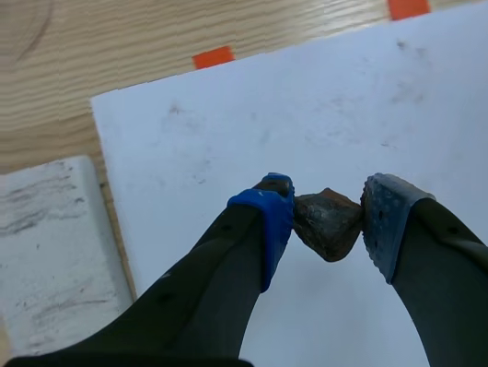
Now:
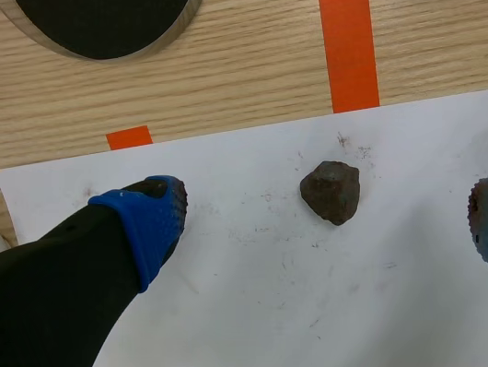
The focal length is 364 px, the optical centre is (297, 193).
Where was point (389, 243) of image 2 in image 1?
[451, 136]
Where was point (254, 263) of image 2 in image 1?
[328, 166]
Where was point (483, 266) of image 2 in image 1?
out of view
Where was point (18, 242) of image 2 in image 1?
[107, 166]
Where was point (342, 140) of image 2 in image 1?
[400, 44]
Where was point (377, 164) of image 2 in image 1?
[433, 63]
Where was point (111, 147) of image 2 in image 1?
[197, 67]
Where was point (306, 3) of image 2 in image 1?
out of view
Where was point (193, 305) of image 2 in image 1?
hidden
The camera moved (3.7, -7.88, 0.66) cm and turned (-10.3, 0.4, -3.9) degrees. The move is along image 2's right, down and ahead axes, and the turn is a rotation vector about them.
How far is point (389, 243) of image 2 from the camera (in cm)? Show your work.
Same point in image 1: (451, 136)
Lens distortion: small
With the camera's turn undone = (451, 136) rotated by (10.3, -0.4, 3.9) degrees = (461, 78)
Shift in y = 78 - 243 = -165 px
Pixels from centre = 78 - 193 = -115 px
Depth = (focal length * move down - pixels from centre * move ahead) / shift = (364 * (-7.88) - (-115) * 0.66) / (-165) = (-2868.32 - (-75.9)) / (-165) = -2792.42 / (-165) = 16.9 cm
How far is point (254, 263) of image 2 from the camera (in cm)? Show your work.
Same point in image 1: (328, 166)
Lens distortion: small
With the camera's turn undone = (328, 166) rotated by (10.3, -0.4, 3.9) degrees = (330, 101)
Shift in y = 101 - 263 = -162 px
Pixels from centre = 101 - 193 = -92 px
Depth = (focal length * move down - pixels from centre * move ahead) / shift = (364 * (-7.88) - (-92) * 0.66) / (-162) = (-2868.32 - (-60.72)) / (-162) = -2807.6 / (-162) = 17.3 cm
